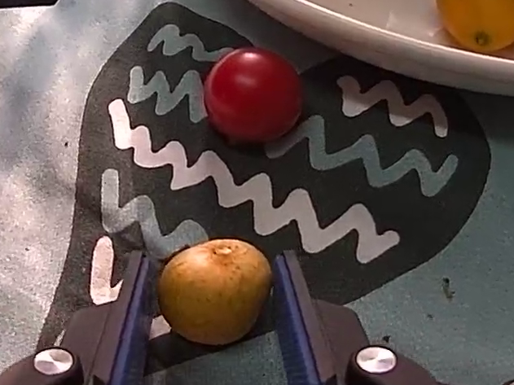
What's the actual width across the red tomato?
A: 0.03 metres
B: 0.15 metres
C: 0.05 metres
D: 0.09 metres
A
The white oval plate is how far from the camera?
A: 0.20 metres
B: 0.10 metres
A
What's the range from the camera to the yellow-green citrus fruit?
A: 0.11 metres
B: 0.07 metres
A
